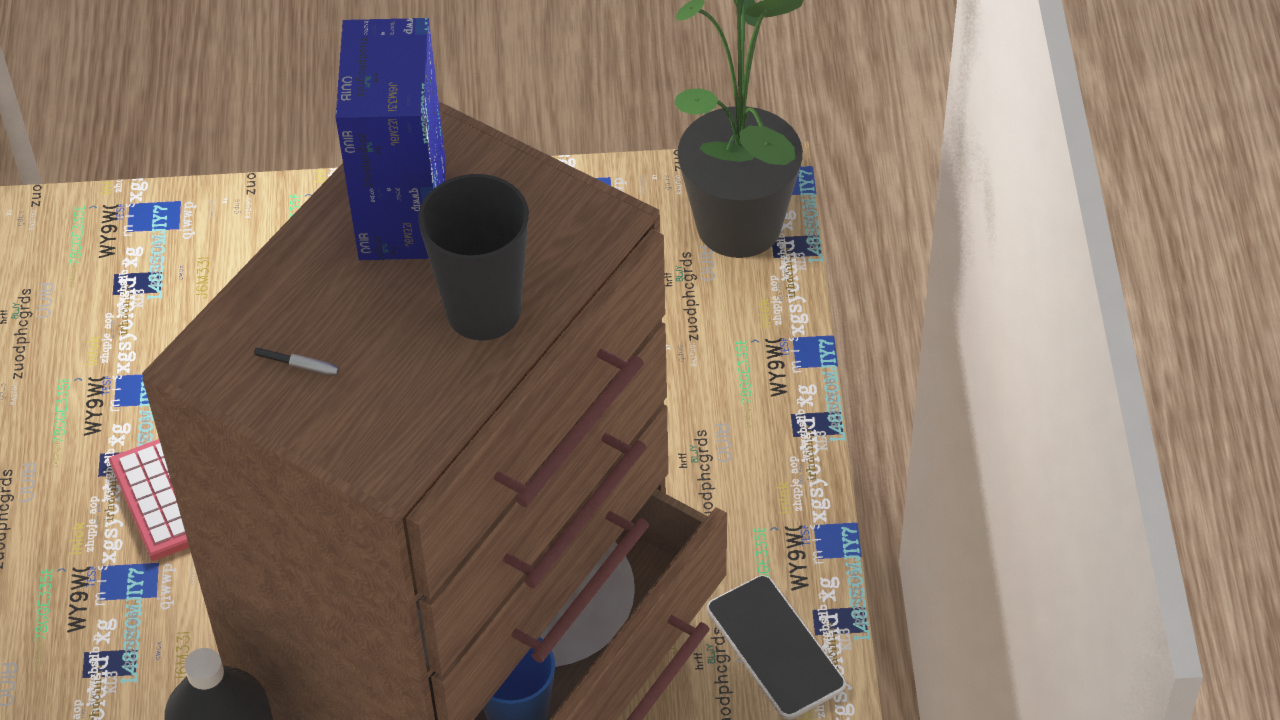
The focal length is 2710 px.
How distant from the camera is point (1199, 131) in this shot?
162.74 inches

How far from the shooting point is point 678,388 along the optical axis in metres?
2.763

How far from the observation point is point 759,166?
109.74 inches

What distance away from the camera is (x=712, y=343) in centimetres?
279.7

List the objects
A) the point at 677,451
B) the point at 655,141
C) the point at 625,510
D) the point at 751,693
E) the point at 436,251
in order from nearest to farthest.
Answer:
1. the point at 436,251
2. the point at 625,510
3. the point at 751,693
4. the point at 677,451
5. the point at 655,141

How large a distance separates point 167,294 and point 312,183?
0.208 m

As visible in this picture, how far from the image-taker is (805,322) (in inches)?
110.68

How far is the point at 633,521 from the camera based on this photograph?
2.488 meters

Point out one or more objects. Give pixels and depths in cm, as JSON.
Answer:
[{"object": "phone", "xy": [776, 647], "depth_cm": 256.7}, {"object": "cup", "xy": [473, 230], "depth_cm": 205.9}]

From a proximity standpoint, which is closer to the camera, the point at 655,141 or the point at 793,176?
the point at 793,176

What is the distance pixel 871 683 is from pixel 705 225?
54.9cm

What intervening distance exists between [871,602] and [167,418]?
1.720 metres

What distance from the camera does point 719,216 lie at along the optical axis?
2798mm

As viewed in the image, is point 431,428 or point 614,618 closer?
point 431,428

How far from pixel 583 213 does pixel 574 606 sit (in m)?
0.342

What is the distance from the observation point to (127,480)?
269.1 cm

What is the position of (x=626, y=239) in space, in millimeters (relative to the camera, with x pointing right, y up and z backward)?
(-11, 95, -2128)

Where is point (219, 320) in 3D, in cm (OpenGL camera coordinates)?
(-32.4, 3.0, -208.7)
